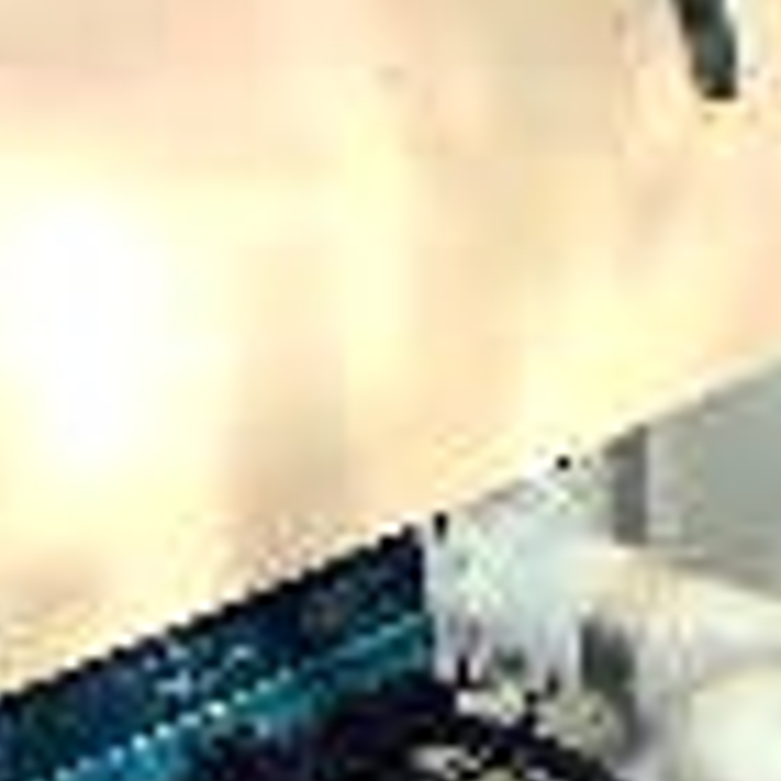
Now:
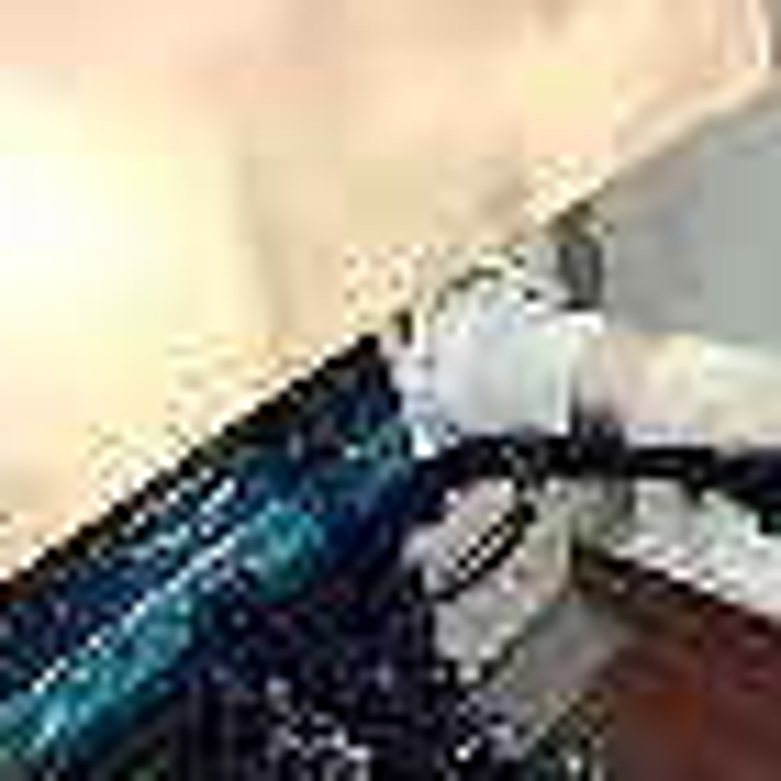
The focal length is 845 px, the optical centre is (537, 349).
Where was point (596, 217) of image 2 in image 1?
[647, 443]
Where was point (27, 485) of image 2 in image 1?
[64, 603]
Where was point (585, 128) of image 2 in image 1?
[641, 365]
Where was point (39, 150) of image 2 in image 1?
[142, 308]
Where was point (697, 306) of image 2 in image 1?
[732, 536]
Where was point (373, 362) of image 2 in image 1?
[407, 555]
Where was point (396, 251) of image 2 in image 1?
[446, 455]
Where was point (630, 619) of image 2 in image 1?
out of view
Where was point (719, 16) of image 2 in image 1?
out of view
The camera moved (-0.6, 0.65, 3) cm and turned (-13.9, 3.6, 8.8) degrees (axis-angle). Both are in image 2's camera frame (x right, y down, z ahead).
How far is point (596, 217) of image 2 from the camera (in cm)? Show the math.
In image 1: (647, 443)
Lens distortion: small
With the camera's turn undone = (647, 443) rotated by (13.9, -3.6, -8.8) degrees = (591, 224)
Shift in y = 224 − 217 = 7 px, too small to triangulate
Estimated depth ≈ 160.4 cm
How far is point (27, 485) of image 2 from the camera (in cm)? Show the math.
In image 1: (64, 603)
Lens distortion: too large to triangulate
Estimated depth ≈ 32.6 cm
